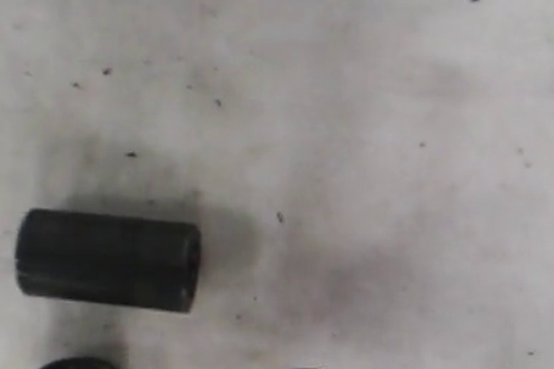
[request] What gripper opening do I need for the black sleeve?
[reply] About 1.8 centimeters.
[request] Depth of the black sleeve from the viewer?
[reply] About 13.9 centimeters.
